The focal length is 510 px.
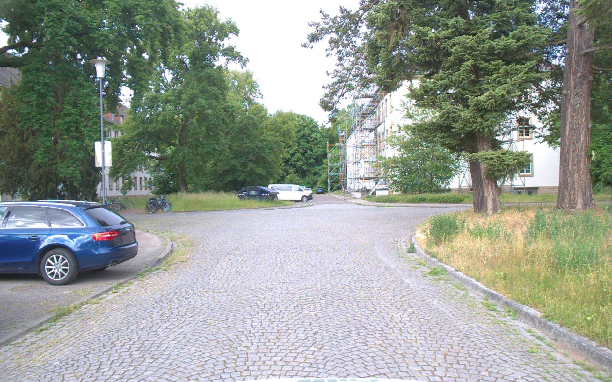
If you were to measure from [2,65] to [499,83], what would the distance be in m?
25.0

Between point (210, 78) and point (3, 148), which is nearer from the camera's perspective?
point (3, 148)

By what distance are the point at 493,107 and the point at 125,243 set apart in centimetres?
1101

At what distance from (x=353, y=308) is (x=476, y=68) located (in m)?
12.0

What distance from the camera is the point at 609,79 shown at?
59.4 feet

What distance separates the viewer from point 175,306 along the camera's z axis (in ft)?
23.4

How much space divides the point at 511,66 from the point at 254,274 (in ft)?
33.7

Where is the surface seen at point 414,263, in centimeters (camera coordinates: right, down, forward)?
(218, 152, 1089)

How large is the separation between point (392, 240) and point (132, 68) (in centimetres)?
1885

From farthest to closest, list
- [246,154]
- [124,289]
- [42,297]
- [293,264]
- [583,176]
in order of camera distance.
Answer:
1. [246,154]
2. [583,176]
3. [293,264]
4. [124,289]
5. [42,297]

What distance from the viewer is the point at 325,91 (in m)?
21.9

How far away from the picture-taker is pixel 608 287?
600 cm

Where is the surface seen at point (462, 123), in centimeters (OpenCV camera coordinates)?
(482, -195, 1643)

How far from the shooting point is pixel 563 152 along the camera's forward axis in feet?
54.5

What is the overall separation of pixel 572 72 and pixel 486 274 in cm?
1068

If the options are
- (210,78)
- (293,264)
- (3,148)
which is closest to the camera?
(293,264)

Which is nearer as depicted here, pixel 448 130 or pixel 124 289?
pixel 124 289

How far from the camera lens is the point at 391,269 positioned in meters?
10.2

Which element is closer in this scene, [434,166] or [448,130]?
[448,130]

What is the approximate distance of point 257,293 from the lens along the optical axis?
7.89 m

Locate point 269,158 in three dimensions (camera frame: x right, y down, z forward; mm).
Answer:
(-5919, -4003, 73152)

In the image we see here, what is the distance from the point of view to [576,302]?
20.1ft

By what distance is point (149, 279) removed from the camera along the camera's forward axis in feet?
32.8
